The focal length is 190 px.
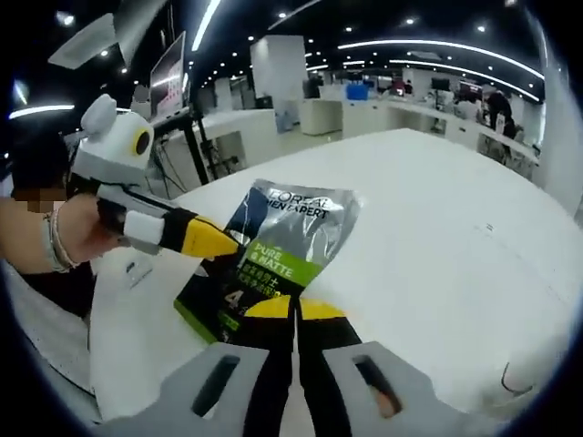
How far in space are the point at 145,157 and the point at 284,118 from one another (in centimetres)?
441.6

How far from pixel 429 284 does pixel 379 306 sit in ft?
0.232

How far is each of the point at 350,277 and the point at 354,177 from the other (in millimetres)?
240

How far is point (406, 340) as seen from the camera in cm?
12.8

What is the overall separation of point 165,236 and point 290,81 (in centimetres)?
468.0

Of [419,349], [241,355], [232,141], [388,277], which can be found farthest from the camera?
[232,141]

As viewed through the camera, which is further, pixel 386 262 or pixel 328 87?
pixel 328 87

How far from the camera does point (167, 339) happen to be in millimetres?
138

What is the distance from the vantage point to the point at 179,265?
22.2 cm

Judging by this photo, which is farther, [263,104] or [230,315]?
[263,104]

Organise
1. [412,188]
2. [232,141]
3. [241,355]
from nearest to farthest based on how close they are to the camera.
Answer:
[241,355], [412,188], [232,141]

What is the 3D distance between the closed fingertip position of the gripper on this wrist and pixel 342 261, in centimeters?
10.2

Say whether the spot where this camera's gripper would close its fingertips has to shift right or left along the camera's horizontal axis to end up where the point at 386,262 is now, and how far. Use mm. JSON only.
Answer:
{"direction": "right", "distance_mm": 99}

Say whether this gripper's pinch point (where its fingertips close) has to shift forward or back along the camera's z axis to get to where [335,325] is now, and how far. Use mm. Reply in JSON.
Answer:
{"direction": "back", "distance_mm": 50}

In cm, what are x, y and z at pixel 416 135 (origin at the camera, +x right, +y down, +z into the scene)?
(53.1, -34.7, 66.6)

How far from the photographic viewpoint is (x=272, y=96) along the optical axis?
3.694 m

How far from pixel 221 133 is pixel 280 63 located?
318.1 centimetres

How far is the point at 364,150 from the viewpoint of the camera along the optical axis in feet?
1.662

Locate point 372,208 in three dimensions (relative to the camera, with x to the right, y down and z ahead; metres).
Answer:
(0.126, -0.011, 0.296)

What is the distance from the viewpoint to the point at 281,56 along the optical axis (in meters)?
3.262

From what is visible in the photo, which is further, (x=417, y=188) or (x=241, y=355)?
(x=417, y=188)

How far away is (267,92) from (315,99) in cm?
154.5

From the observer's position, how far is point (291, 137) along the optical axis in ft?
11.278

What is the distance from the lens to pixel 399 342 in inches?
5.07

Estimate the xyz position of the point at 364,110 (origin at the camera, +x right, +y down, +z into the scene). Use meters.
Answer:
(0.933, -1.390, 2.181)

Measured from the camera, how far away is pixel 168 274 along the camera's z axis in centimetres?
20.9

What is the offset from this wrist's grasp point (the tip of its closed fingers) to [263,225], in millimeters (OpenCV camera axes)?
(-36, -47, 25)
